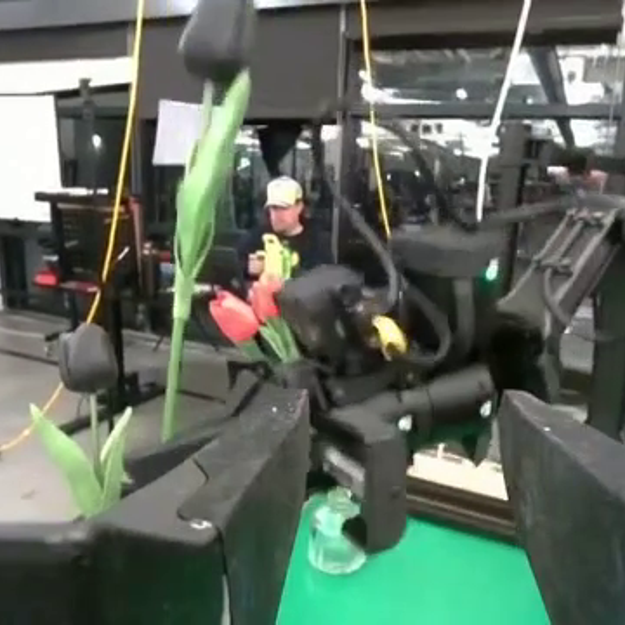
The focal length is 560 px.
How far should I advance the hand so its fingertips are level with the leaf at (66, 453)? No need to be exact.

I'd say 20 cm.

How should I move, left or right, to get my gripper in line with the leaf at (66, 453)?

I'm going with left.

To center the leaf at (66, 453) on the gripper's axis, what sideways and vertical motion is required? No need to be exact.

Shift 19 cm left and 14 cm down.

